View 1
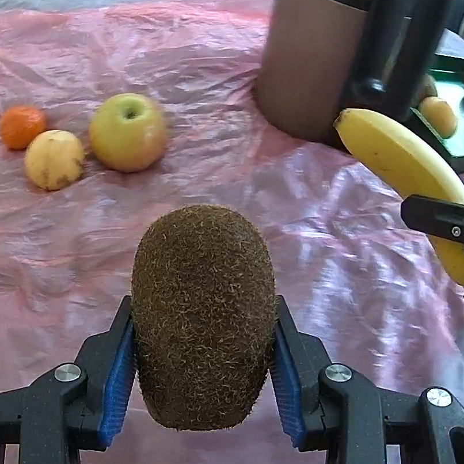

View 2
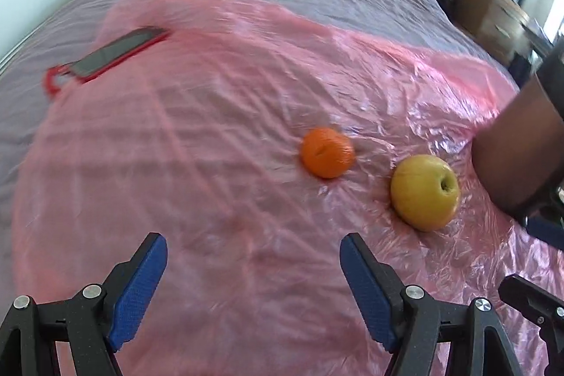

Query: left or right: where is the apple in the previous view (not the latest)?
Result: left
